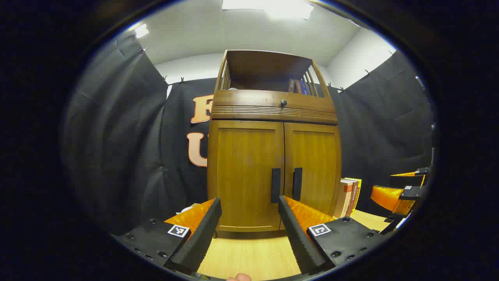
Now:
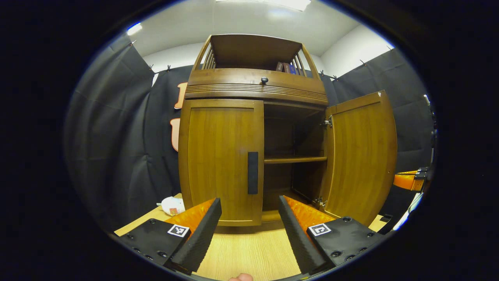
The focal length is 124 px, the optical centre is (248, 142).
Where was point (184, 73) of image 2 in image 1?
[199, 88]
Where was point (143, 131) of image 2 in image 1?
[159, 143]
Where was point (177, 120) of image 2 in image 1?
[196, 135]
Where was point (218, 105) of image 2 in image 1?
[243, 126]
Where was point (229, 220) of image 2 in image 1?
[251, 227]
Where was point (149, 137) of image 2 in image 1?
[165, 149]
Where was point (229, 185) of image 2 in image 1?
[253, 197]
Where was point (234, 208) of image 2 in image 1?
[256, 216]
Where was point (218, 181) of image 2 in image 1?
[243, 194]
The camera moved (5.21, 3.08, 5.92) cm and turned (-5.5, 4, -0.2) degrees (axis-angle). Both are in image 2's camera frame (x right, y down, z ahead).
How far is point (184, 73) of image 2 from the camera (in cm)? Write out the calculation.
Same point in image 1: (199, 88)
Lens distortion: too large to triangulate
Depth: about 95.2 cm
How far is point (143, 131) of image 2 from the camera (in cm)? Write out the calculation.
Same point in image 1: (159, 143)
Lens distortion: too large to triangulate
Depth: about 77.3 cm
